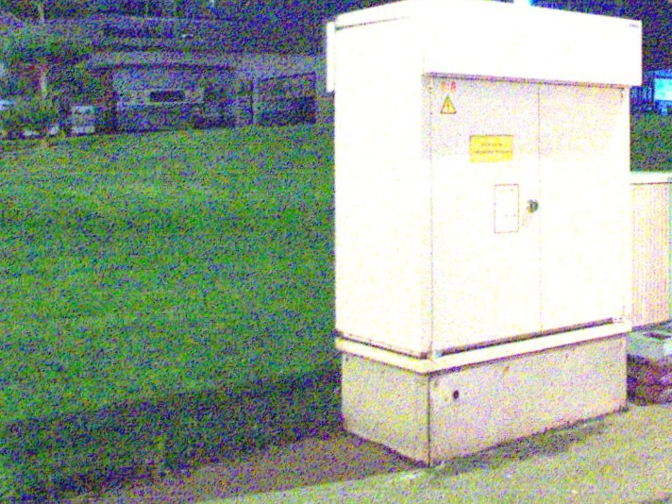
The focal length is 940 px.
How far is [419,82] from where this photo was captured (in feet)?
12.7

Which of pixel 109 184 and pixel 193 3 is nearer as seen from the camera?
pixel 109 184

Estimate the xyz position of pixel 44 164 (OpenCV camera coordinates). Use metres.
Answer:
(-3.20, -0.99, 11.44)

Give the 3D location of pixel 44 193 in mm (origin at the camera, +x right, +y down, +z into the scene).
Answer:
(-2232, -468, 8018)

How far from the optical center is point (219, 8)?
62408 mm

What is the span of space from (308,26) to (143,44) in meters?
8.85

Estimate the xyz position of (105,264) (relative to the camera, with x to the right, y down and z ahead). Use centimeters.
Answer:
(-143, 6, 647)

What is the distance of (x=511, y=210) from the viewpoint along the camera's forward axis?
13.6 ft

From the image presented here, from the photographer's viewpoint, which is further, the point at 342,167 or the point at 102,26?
the point at 102,26

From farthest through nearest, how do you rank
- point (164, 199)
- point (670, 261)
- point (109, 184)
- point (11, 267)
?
point (109, 184)
point (164, 199)
point (11, 267)
point (670, 261)

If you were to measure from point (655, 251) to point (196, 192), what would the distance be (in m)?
5.08

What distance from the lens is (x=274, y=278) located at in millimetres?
6617

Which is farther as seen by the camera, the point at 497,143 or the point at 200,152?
the point at 200,152

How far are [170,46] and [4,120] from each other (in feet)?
129

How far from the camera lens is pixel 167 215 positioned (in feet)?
25.9

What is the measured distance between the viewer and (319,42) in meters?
53.8

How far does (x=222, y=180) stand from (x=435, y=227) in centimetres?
624

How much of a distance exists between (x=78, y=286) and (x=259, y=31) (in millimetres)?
47555

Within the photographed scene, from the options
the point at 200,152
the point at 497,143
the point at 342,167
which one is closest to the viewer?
the point at 497,143

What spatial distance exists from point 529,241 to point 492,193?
0.98 feet

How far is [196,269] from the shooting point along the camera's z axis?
664 cm

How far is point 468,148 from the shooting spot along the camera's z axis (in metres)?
3.98

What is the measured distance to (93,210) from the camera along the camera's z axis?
7.71m
